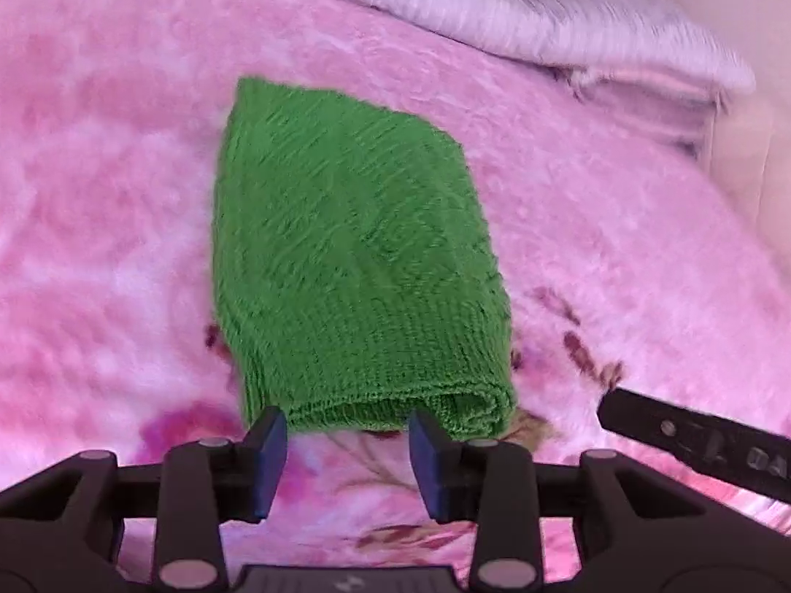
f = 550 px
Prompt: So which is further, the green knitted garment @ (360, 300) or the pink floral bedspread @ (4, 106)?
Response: the pink floral bedspread

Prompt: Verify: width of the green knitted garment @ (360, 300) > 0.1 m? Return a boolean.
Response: true

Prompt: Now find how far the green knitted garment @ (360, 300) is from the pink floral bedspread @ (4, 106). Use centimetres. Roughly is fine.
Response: approximately 32 cm

